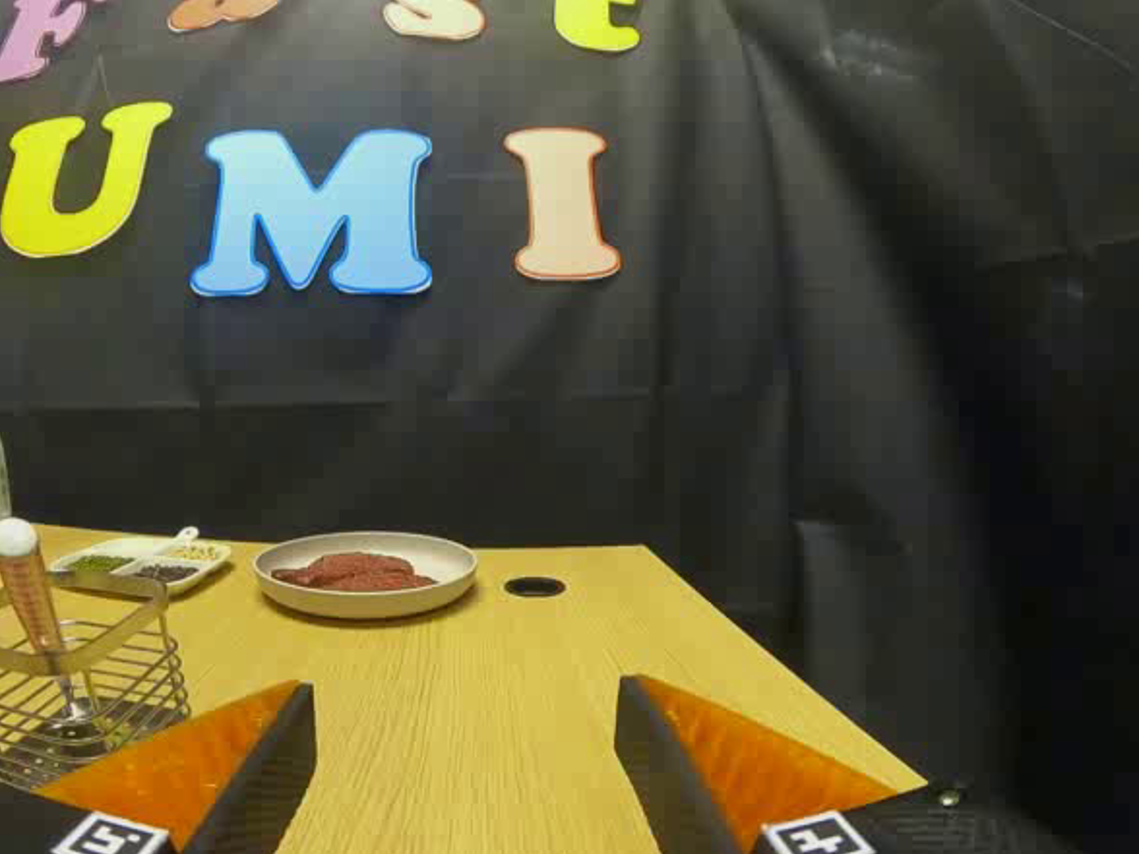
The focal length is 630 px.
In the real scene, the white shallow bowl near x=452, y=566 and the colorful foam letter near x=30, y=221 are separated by 88.4 cm, point to point.
